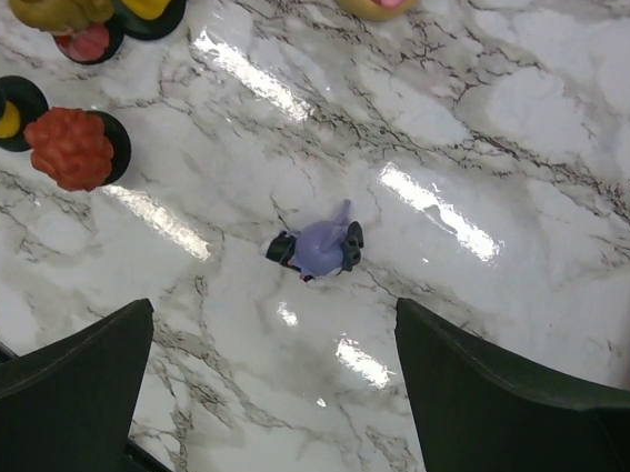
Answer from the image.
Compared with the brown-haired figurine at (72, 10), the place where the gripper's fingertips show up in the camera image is lower.
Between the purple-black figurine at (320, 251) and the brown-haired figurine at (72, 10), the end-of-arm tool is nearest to the purple-black figurine.
